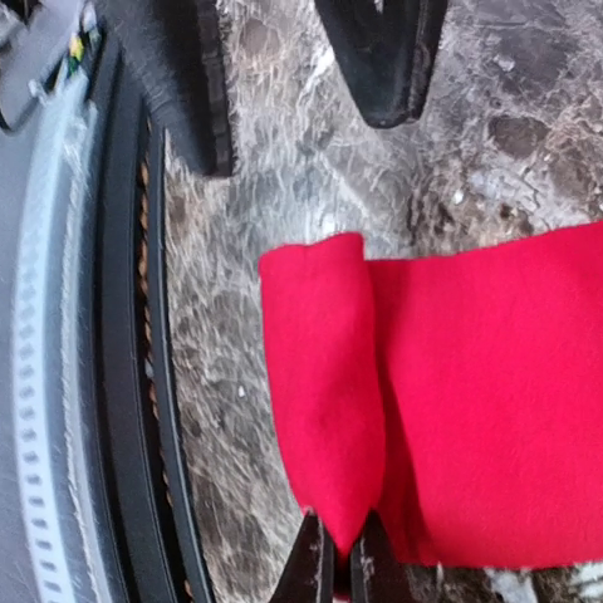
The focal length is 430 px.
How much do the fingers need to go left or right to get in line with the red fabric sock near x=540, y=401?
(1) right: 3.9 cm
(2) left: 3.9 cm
1
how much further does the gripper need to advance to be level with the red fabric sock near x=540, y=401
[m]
0.007 m
